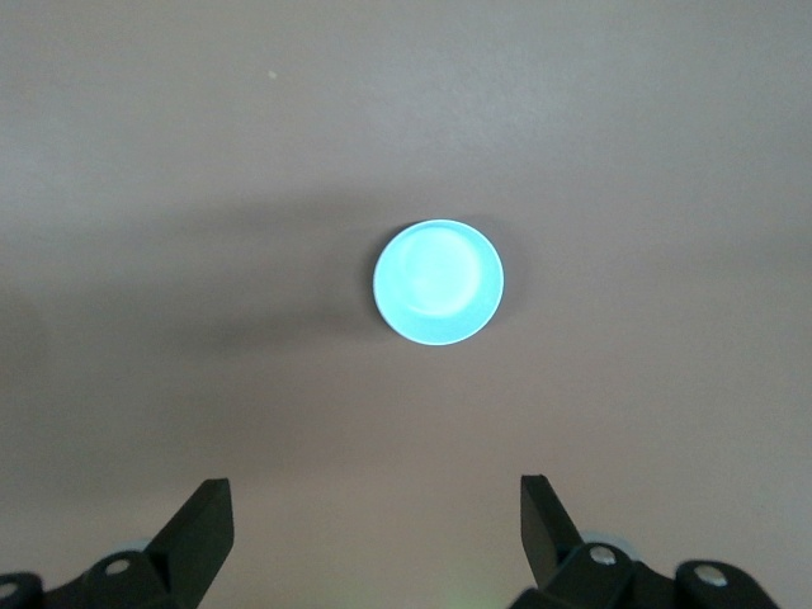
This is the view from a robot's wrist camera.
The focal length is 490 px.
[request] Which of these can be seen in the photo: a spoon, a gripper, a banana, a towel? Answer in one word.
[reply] Gripper
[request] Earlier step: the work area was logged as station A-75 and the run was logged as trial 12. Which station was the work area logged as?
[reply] Station A-75
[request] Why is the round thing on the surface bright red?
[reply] It isn't red; it's a light turquoise blue.
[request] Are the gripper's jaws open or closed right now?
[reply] The jaws are open, with a wide gap between them.
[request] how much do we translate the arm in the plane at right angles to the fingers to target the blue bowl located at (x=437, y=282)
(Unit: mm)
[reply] right by 42 mm / up by 45 mm
